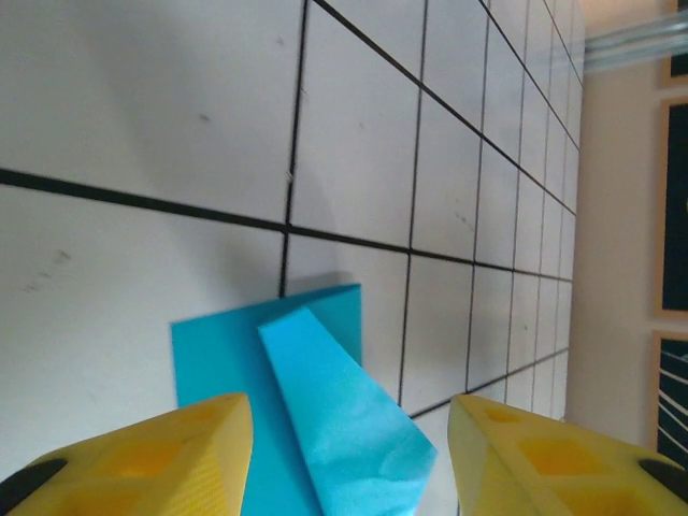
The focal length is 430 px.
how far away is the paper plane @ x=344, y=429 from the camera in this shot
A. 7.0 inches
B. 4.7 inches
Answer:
A
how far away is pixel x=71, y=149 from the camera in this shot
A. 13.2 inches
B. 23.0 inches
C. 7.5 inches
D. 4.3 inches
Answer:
D
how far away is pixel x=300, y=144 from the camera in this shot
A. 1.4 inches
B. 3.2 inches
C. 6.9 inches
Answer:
C
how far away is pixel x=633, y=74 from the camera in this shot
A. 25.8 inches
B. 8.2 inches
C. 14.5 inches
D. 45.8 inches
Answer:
A
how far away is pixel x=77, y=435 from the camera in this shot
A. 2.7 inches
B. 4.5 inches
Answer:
B
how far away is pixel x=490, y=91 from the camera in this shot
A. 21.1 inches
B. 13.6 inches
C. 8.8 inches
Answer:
B
